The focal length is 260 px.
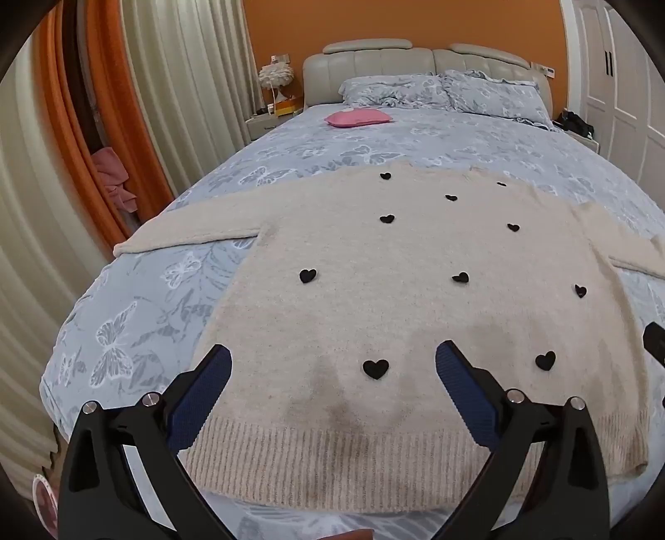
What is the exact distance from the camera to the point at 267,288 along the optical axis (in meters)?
0.266

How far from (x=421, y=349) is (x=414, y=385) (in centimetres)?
3.2

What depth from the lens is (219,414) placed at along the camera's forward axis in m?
0.175

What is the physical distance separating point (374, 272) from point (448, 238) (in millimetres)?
109

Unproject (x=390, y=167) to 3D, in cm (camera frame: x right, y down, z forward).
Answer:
(11.2, -19.4, 45.0)

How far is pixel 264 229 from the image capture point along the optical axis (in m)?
0.347

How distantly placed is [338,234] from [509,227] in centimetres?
24.1

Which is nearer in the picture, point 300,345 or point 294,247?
point 300,345

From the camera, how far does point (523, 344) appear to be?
0.566 ft

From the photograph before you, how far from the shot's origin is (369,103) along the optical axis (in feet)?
3.818

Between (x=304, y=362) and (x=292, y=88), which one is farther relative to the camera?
(x=292, y=88)

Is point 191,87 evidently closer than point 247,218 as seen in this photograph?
No

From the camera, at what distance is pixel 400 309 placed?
22.5 centimetres

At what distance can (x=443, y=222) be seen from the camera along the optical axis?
1.028ft

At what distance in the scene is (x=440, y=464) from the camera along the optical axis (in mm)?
127

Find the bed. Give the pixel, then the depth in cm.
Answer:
(137, 299), 29.3 cm

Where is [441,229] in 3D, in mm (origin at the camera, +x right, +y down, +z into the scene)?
(139, -51, 301)

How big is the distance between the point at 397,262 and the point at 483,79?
5.178ft
